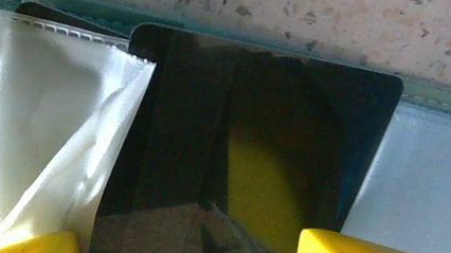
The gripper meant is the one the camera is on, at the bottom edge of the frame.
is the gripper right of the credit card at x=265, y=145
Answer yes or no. no
